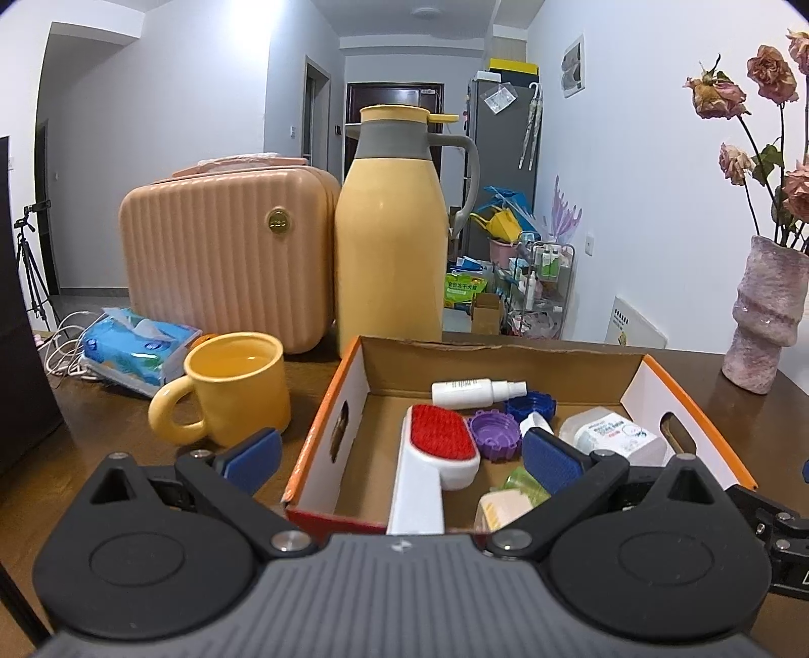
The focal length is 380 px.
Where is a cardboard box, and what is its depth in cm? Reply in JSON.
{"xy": [487, 304], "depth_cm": 211.4}
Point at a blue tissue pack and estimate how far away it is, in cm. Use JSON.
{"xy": [127, 348], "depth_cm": 33.9}
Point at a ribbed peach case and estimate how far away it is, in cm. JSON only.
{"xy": [206, 263], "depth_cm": 41.0}
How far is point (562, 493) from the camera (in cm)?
7.6
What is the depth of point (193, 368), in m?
0.308
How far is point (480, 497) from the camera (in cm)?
27.7
